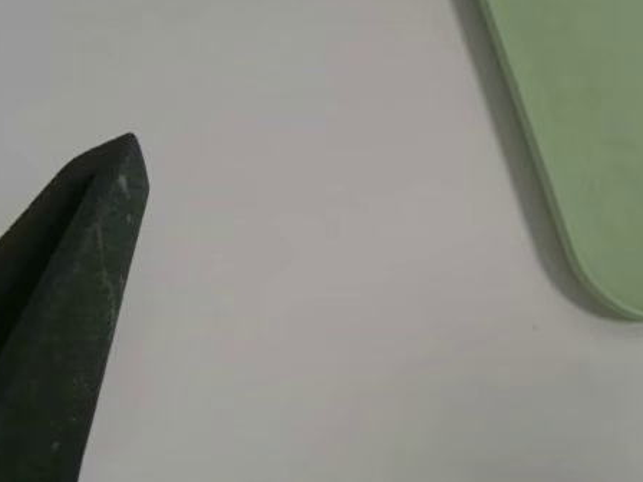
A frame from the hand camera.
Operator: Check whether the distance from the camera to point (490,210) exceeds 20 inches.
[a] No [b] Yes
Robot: [a]
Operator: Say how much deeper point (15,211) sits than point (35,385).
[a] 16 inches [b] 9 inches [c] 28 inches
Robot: [b]
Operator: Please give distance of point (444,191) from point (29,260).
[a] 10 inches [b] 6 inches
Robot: [a]
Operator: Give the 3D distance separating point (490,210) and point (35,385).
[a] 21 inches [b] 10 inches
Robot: [b]
